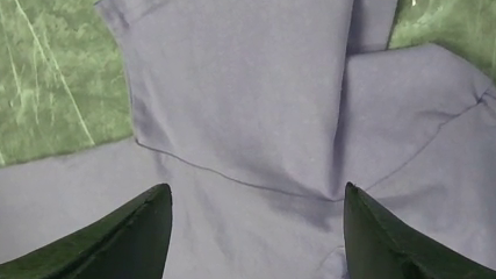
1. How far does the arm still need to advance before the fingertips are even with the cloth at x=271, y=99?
0.093 meters
